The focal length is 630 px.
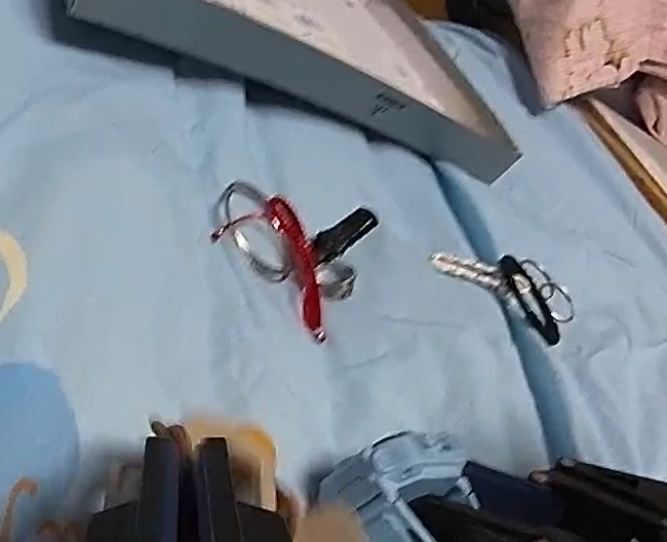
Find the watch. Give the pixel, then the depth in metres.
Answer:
(394, 463), 0.188 metres

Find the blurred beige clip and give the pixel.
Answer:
(244,455)

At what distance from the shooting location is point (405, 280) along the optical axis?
313 mm

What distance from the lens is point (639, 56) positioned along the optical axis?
691mm

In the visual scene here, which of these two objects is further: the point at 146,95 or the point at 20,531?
the point at 146,95

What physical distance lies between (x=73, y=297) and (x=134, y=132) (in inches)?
3.70

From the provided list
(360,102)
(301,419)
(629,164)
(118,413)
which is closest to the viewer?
(118,413)

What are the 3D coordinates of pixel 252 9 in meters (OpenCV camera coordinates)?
(-0.044, -0.163, 0.370)

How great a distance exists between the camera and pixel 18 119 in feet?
0.668

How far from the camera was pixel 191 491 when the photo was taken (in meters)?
0.108

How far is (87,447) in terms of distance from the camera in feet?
0.492

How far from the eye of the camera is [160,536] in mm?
85

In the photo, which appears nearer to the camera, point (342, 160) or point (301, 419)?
point (301, 419)

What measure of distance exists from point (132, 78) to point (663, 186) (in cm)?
60.0

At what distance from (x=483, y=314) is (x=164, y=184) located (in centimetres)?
17.7

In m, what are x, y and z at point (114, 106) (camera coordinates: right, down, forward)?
(-0.088, -0.069, 0.245)

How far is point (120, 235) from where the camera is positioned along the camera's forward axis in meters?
0.206

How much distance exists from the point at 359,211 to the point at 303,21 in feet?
0.563

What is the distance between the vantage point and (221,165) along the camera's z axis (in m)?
0.277
